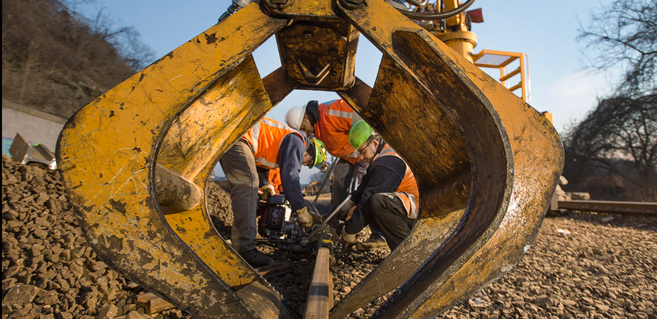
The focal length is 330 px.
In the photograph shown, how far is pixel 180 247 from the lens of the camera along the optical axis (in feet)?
3.56

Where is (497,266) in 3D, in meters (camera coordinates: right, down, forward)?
(0.52, 0.33, 1.02)

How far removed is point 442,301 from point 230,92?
1410mm

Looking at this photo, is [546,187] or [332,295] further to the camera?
[332,295]

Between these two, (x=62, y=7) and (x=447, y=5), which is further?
(x=62, y=7)

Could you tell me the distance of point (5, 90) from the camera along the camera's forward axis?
9.77 m

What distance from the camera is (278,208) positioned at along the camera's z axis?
4.56m

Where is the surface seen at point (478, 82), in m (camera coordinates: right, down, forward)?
(0.53, -0.27, 1.17)

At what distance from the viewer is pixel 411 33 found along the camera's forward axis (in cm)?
121

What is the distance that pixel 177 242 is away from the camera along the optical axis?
42.7 inches

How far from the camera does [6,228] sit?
2.68m

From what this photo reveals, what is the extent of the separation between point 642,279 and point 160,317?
394 centimetres

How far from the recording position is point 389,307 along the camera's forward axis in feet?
3.66

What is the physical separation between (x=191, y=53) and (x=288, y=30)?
479 millimetres

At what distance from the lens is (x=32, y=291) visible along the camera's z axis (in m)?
1.94

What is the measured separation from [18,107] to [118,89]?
10.9 metres

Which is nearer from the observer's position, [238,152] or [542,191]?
[542,191]

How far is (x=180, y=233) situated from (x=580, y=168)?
20881 millimetres

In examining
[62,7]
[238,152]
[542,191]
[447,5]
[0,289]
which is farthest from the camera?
[62,7]

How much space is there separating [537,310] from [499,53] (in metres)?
6.77

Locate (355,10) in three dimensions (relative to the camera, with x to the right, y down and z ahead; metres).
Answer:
(0.10, -0.55, 1.24)

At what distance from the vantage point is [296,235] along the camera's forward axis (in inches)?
163

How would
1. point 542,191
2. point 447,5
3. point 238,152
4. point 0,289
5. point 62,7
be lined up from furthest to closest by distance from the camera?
point 62,7
point 447,5
point 238,152
point 0,289
point 542,191
